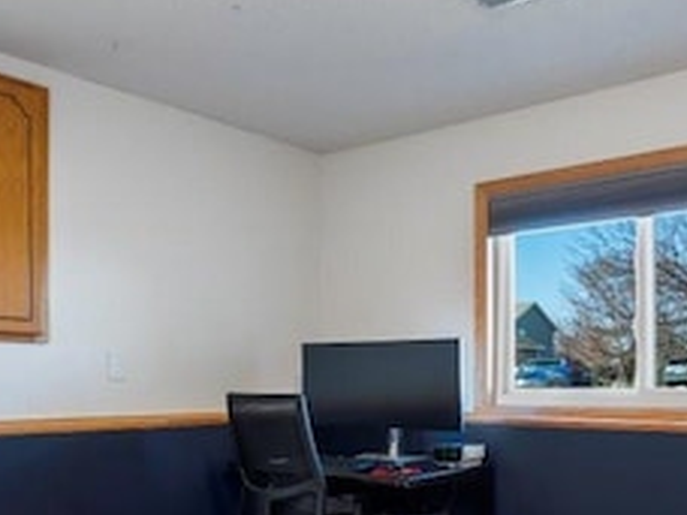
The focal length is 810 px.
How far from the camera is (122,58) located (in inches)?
132

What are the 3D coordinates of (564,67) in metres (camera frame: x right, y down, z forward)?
(0.89, -0.73, 3.22)

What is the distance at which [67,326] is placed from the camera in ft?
11.2

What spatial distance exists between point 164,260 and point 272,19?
4.37 feet

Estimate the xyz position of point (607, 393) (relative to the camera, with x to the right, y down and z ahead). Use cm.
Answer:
(117, 60, 339)

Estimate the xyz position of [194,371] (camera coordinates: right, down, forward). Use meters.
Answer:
(-0.68, 0.55, 3.84)

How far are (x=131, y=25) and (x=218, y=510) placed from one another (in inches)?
81.9

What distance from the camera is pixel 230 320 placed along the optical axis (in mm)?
4021

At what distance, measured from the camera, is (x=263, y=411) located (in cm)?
319

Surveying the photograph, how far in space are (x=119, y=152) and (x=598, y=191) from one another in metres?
2.06

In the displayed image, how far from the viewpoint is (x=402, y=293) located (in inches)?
161

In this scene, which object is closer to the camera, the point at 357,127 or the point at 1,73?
the point at 1,73

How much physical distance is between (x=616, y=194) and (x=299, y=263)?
1756 mm

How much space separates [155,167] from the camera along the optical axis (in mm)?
3821

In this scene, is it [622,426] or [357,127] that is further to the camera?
[357,127]

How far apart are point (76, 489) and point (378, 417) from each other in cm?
129

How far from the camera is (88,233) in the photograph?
11.5 ft

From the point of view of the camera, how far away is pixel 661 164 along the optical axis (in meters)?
3.21

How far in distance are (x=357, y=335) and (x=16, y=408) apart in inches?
66.4

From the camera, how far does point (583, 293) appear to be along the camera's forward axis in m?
3.56
